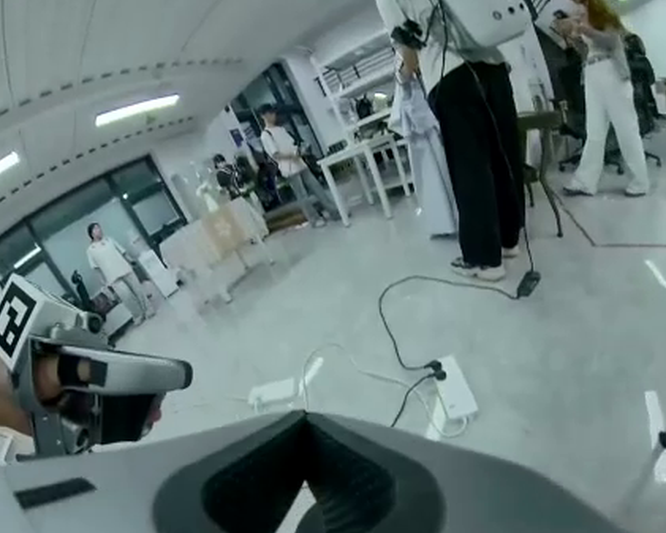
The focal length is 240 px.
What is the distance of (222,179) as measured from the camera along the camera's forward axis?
3.943 meters

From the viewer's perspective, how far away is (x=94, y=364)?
11.5 centimetres

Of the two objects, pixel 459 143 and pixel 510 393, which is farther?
pixel 459 143

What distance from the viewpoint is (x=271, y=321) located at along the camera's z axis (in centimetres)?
149.5

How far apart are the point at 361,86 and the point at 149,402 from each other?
3306mm

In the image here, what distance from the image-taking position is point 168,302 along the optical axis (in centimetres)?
325.9

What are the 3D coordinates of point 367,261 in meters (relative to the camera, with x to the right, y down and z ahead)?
(0.250, -0.036, 1.734)

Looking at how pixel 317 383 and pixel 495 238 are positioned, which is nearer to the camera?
pixel 317 383

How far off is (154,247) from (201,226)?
2889 mm

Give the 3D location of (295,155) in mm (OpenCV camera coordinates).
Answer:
(-446, -1374, 2857)

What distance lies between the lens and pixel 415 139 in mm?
1381

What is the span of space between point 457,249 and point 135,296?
410.2cm

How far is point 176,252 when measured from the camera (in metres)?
1.968

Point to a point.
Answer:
[304,416]

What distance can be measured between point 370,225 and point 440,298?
149.9cm

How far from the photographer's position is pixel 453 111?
2.755 feet

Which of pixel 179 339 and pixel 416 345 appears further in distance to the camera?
pixel 179 339

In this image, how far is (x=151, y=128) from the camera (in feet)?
11.156
